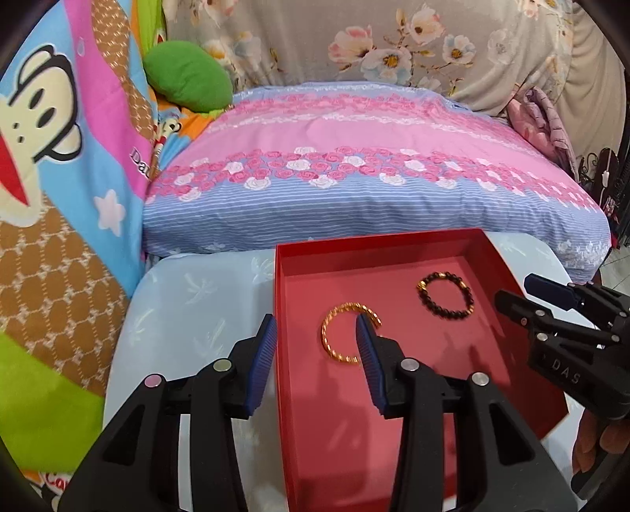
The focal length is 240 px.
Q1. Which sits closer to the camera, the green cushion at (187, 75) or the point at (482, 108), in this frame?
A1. The green cushion at (187, 75)

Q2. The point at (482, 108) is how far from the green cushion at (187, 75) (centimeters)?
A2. 116.2 cm

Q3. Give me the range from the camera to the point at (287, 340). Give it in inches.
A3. 8.3 in

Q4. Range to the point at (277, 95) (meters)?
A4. 0.710 m

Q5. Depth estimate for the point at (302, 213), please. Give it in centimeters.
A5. 30.6 cm

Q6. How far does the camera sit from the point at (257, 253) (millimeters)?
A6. 289 mm

